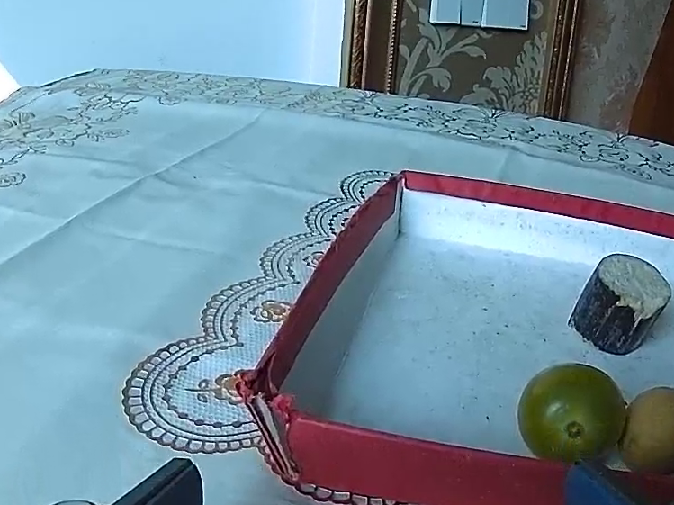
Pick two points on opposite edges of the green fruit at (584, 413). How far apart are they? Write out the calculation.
Actual size ≈ 3.3 cm
Endpoints: (517, 413), (623, 413)
Size in pixels = 623 − 517 = 106 px
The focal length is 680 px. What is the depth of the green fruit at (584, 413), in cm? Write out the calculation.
Distance = focal length × actual size / size in pixels = 680 × 3.3 / 106 = 21.2 cm
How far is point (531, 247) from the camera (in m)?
0.341
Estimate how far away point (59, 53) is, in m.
0.761
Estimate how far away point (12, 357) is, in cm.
23.4
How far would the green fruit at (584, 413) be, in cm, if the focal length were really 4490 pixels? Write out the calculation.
Distance = focal length × actual size / size in pixels = 4490 × 3.3 / 106 = 139.8 cm
